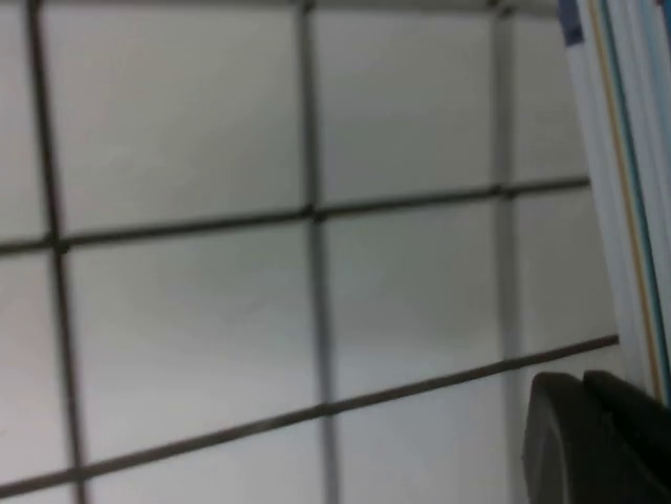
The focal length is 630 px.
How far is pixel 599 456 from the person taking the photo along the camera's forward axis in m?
0.082

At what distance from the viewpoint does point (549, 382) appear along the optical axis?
0.351ft

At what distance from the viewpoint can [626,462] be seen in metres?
0.081

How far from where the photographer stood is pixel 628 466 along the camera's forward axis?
0.080 meters

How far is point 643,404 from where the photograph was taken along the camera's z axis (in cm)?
9.7

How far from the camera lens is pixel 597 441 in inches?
3.38
